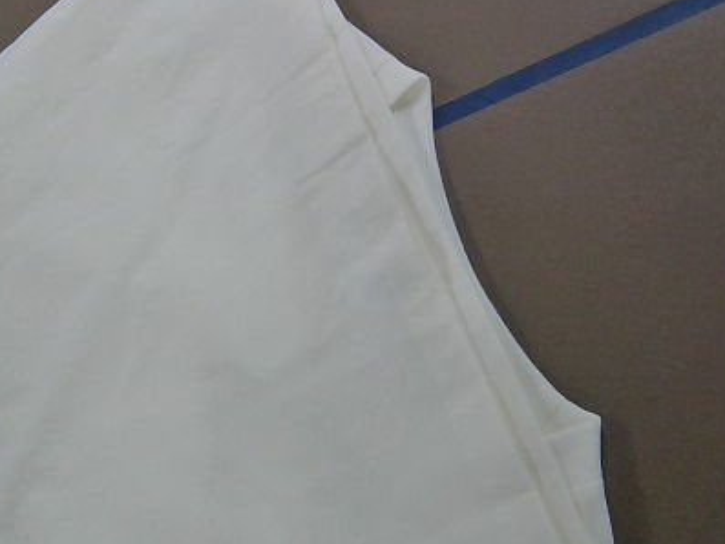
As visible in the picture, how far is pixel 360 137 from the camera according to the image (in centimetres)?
38.1

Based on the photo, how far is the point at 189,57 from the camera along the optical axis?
1.455ft

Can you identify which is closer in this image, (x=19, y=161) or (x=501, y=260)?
(x=501, y=260)

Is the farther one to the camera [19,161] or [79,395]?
[19,161]

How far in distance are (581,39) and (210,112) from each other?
188 mm

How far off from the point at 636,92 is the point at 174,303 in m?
0.23

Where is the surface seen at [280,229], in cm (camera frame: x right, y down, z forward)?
(-3.8, -2.0, 39.3)

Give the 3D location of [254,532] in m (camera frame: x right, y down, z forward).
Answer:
(-0.046, 0.110, 0.367)

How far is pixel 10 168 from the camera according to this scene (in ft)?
1.57

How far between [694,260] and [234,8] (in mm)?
264

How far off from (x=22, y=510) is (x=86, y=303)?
10.3cm

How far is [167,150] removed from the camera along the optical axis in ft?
1.42

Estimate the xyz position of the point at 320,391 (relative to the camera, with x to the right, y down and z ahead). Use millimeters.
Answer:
(-18, 51, 368)

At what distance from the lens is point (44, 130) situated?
47.6 centimetres

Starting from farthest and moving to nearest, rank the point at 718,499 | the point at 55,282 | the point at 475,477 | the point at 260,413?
the point at 55,282 > the point at 260,413 > the point at 475,477 > the point at 718,499

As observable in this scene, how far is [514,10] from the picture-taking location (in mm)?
369

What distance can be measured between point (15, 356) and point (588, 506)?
296mm

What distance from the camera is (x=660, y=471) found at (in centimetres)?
30.8

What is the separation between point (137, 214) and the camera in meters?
0.43

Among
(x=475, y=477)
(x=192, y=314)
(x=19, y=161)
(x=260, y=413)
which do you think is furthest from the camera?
(x=19, y=161)

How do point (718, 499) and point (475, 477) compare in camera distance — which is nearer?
point (718, 499)

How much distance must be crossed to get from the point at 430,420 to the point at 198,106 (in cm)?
20.3

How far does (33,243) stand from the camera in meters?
0.46
